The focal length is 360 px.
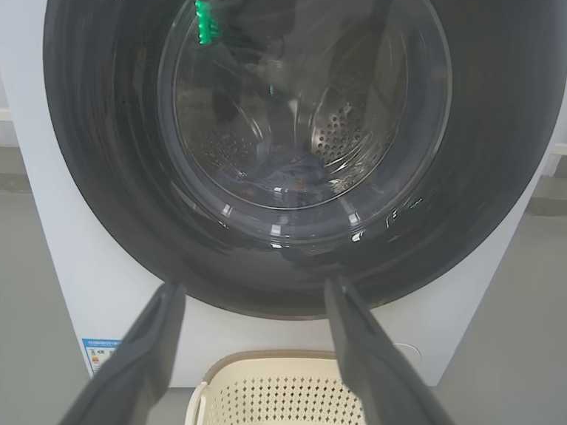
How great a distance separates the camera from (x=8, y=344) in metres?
0.65

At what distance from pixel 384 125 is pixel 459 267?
238 millimetres

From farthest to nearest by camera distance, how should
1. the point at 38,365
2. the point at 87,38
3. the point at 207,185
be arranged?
the point at 38,365 → the point at 207,185 → the point at 87,38

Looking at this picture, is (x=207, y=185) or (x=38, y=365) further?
(x=38, y=365)

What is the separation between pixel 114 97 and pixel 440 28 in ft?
1.03

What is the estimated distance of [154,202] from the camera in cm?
39.7

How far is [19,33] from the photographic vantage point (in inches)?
13.25

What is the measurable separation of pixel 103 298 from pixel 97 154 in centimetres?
22.2

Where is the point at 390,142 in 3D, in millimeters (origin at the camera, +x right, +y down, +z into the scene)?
(121, -77, 417)

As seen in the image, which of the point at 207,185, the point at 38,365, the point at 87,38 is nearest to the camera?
the point at 87,38

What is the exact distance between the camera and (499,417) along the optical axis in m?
0.60

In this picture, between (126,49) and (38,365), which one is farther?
(38,365)

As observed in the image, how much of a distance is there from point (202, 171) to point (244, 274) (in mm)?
134

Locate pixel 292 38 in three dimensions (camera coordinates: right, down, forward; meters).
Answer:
(0.009, -0.170, 0.369)

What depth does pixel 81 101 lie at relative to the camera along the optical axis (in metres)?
0.33

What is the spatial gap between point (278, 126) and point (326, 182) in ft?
0.29

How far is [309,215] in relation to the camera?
452 millimetres

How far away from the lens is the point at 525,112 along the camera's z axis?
36.4cm

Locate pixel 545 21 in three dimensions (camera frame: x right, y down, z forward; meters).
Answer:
(0.228, -0.167, 0.329)

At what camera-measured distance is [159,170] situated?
39.4 centimetres

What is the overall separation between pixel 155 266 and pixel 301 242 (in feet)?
0.59

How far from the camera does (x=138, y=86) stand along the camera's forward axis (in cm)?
36.1

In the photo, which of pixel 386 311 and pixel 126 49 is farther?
pixel 386 311
